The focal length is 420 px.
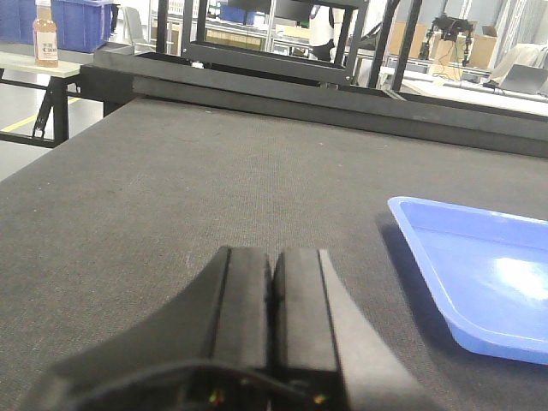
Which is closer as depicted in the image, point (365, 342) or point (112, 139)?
point (365, 342)

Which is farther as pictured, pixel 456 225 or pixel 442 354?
pixel 456 225

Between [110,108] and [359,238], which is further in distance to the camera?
[110,108]

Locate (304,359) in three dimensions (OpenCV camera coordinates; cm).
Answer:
(0.7, 3.0, 7.3)

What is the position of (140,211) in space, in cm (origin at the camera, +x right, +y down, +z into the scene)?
(-13.4, 2.6, 46.1)

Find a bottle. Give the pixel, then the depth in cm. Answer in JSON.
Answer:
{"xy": [44, 33], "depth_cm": 142.3}

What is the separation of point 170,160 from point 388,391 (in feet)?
1.922

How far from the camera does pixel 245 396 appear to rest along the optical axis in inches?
2.71

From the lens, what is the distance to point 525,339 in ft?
1.002

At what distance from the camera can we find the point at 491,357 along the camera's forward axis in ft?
1.047

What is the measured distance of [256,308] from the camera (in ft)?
0.274

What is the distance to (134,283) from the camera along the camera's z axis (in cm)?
33.8

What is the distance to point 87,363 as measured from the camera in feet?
0.208

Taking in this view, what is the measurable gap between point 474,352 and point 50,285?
1.036 feet

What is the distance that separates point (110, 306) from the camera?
1.011 ft

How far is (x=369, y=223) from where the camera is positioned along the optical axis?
51.4 cm

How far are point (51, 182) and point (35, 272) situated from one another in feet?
0.630

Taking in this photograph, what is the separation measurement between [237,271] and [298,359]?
0.092 ft
